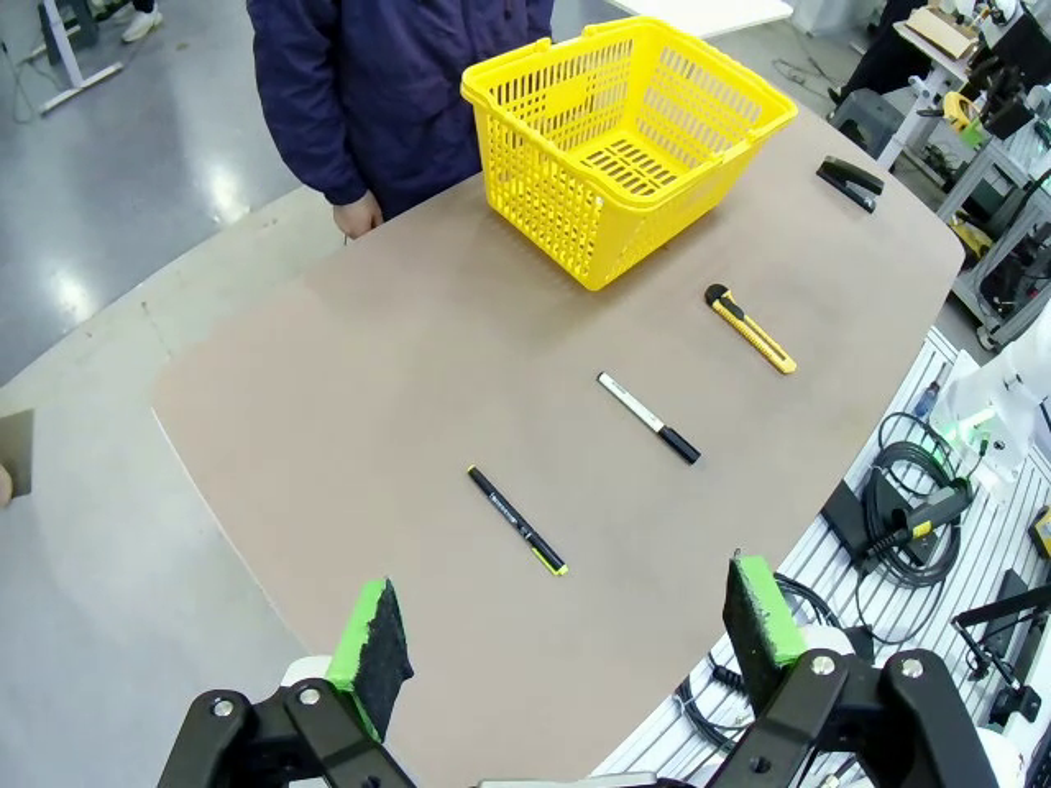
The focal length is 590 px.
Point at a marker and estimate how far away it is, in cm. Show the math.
Location: (669, 435)
Opposite edges: (601, 374), (697, 460)
Size in the image = √((697 − 601)² + (460 − 374)²) = 129 px
True size ≈ 13.8 cm
Depth = focal length × true size / size in the image = 590 × 13.8 / 129 = 63.1 cm
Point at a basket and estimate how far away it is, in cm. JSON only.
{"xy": [618, 132], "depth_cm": 81.5}
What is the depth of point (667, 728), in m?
0.593
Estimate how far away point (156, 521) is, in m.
1.304
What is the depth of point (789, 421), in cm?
64.1
